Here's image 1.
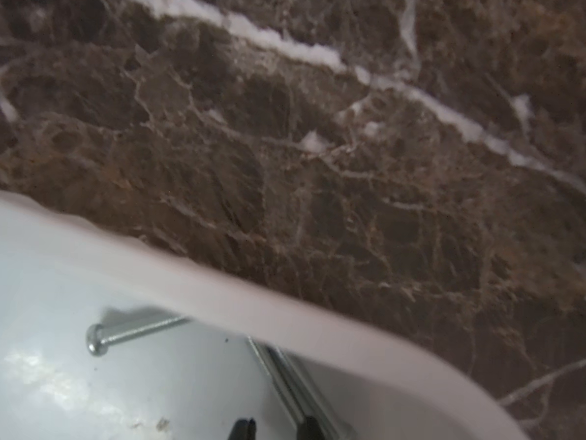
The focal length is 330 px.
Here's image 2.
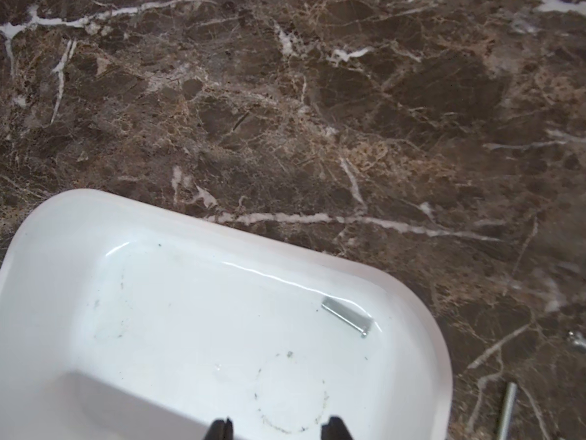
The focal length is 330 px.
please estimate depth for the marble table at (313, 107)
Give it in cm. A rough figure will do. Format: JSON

{"value_cm": 25}

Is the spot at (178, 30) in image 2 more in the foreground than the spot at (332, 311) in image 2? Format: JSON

{"value": false}

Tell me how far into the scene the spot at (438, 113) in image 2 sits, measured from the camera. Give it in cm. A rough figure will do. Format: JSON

{"value_cm": 24}

